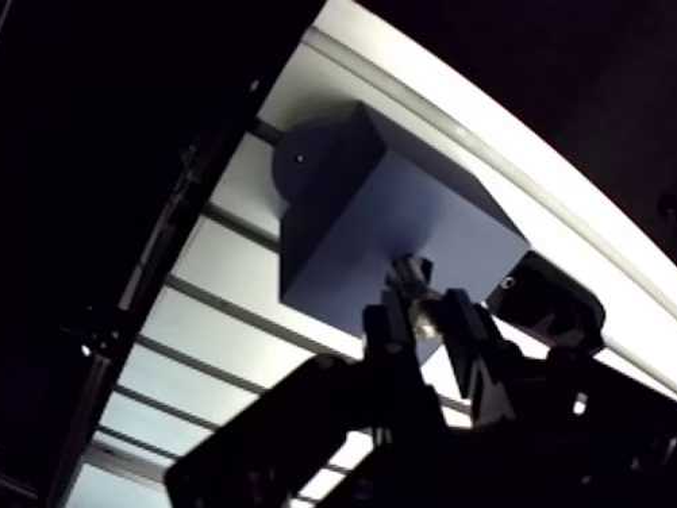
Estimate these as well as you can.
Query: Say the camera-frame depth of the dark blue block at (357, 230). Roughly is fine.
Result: roughly 8 in
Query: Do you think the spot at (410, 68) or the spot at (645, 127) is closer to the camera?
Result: the spot at (410, 68)
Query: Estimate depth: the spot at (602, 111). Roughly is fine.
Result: roughly 48 in
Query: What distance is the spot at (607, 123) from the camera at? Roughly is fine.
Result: roughly 48 in
